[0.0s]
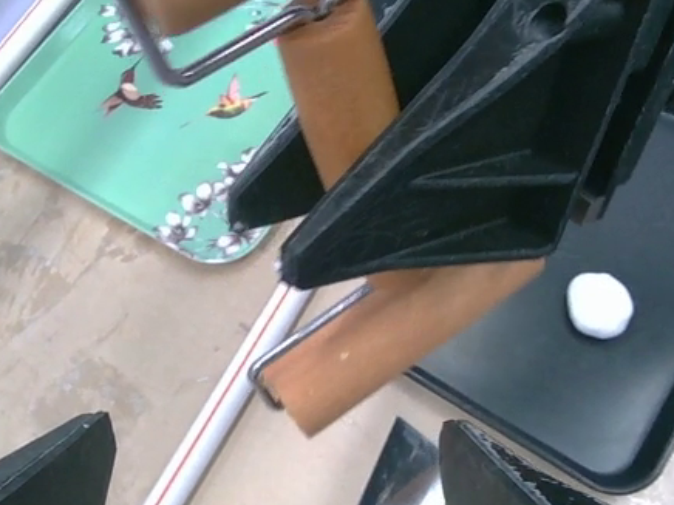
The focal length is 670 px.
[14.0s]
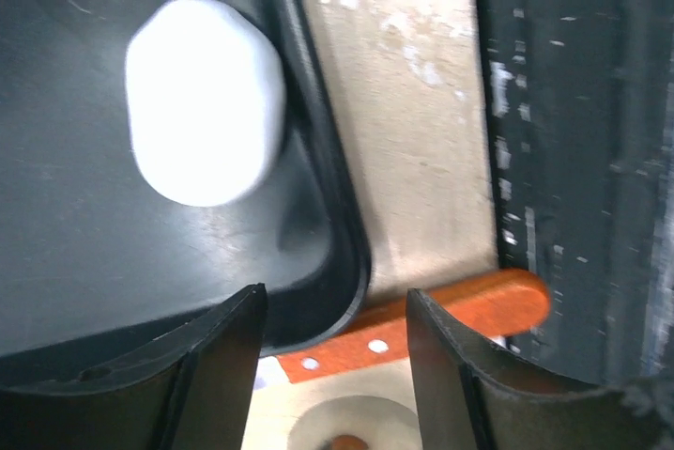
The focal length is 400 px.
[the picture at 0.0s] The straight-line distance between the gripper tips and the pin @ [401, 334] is 8.1 cm.
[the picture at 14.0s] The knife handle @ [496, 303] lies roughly 6.3 cm from the fingertips.
